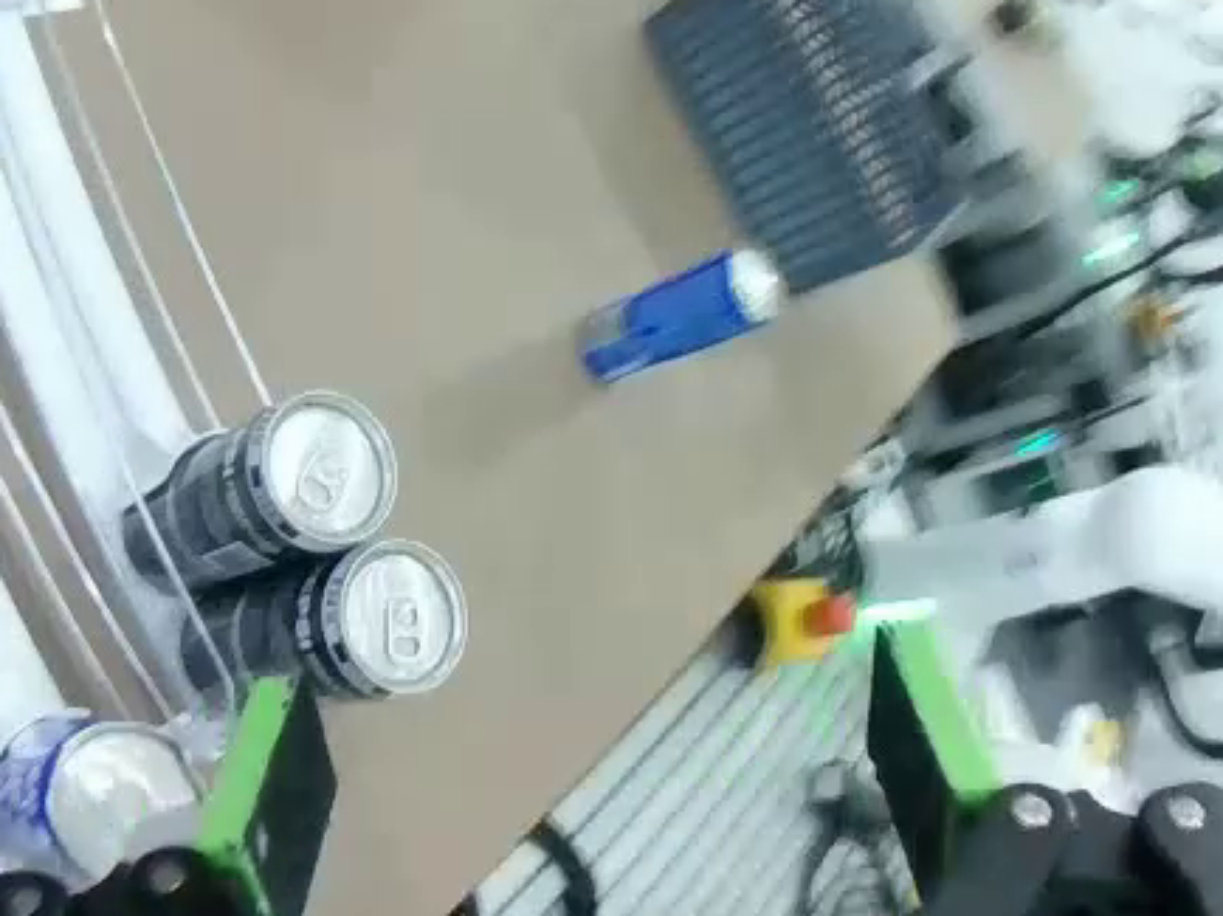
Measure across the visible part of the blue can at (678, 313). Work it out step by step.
True size: about 5.0 cm
Opposite edges: (663, 280), (696, 352)
Size in pixels = sqrt((696 - 663)^2 + (352 - 280)^2) = 79 px
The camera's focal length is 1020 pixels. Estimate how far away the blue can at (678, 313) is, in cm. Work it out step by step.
Depth = focal length * true size / size in pixels = 1020 * 5.0 / 79 = 64.6 cm
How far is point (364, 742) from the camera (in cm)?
48.2
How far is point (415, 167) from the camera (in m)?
0.62
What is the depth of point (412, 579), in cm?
35.7
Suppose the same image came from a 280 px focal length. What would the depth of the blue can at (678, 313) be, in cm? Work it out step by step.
Depth = focal length * true size / size in pixels = 280 * 5.0 / 79 = 17.7 cm
